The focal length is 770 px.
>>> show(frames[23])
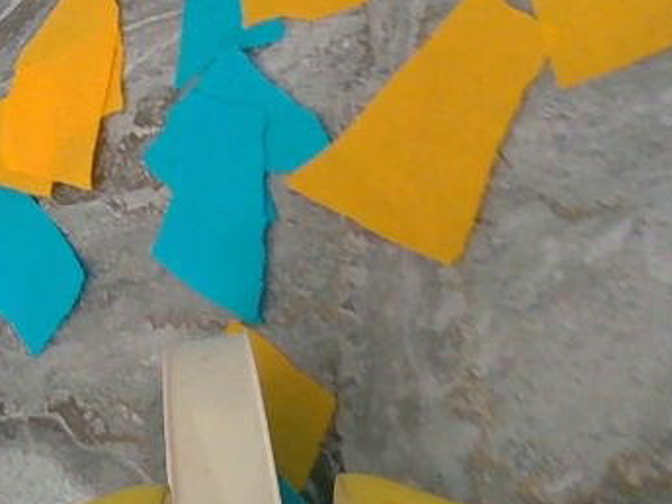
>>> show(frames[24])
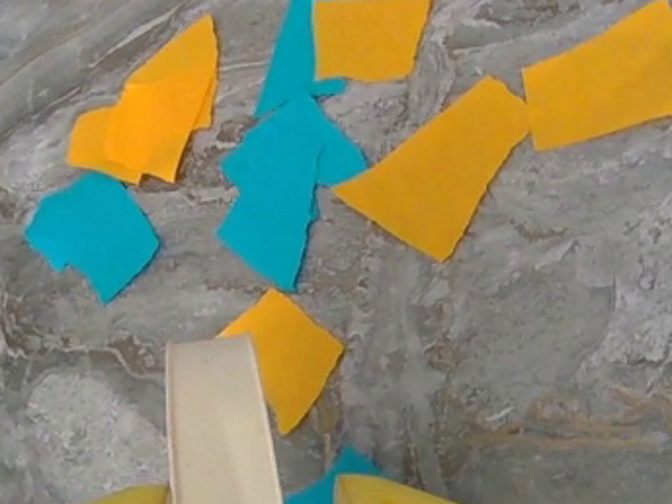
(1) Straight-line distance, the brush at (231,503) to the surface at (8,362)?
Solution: 32.2 cm
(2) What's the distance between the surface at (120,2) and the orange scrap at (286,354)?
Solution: 25.6 cm
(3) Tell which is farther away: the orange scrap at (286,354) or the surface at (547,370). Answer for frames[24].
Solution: the orange scrap at (286,354)
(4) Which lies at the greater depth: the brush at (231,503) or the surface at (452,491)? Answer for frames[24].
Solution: the surface at (452,491)
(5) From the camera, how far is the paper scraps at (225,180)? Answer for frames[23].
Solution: 24.8 cm
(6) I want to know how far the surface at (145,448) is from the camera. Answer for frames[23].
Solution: 24.9 cm
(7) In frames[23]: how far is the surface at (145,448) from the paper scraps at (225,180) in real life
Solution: 9.3 cm
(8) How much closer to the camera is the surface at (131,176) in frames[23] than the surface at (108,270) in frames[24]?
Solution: 9.1 cm
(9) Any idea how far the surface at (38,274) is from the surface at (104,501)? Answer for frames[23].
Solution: 22.1 cm
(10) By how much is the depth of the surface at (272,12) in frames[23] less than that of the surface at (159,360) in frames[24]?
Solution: 8.1 cm
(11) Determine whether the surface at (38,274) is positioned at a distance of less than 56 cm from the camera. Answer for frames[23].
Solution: yes
